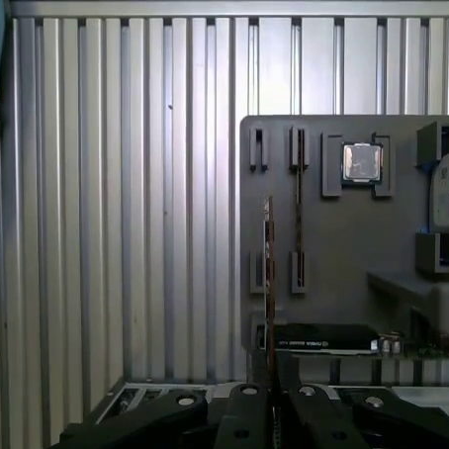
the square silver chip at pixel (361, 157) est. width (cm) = 3
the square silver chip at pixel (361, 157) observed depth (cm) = 34
